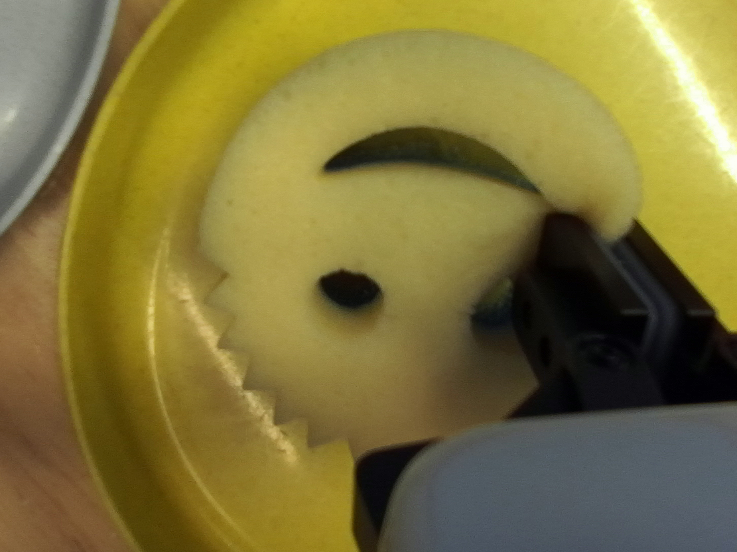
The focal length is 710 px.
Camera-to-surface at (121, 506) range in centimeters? 18.6cm
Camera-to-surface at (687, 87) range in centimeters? 20.1cm
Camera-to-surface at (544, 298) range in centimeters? 13.8cm
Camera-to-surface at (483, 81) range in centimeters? 13.7cm
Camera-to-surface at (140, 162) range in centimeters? 17.9cm
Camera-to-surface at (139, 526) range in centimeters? 19.0cm
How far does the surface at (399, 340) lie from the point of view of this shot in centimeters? 16.3cm
